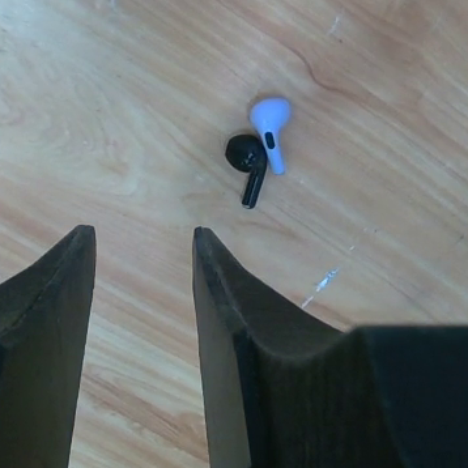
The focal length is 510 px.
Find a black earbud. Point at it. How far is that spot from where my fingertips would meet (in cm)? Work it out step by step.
Where the fingertips would meet: pixel (142, 241), depth ~ 14.9 cm
Black earbud: pixel (245, 152), depth ~ 21.1 cm
Ahead = object depth - fingertip depth = 21.1 - 14.9 = 6.2 cm
Right of the fingertips ~ 4.0 cm
Down from the fingertips ~ -2.9 cm
Total distance = sqrt(ahead**2 + right**2 + down**2) = sqrt(6.2**2 + 4.0**2 + (-2.9)**2) = 7.9 cm
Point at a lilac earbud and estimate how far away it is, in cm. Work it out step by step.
Location: (271, 113)
Opposite edges: (269, 98), (269, 165)
Size in pixels = 165 - 98 = 67 px
True size ~ 2.8 cm
Depth = focal length * true size / size in pixels = 510 * 2.8 / 67 = 21.3 cm
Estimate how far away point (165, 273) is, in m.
0.236
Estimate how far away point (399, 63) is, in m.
0.205
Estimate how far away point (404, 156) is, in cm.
21.7
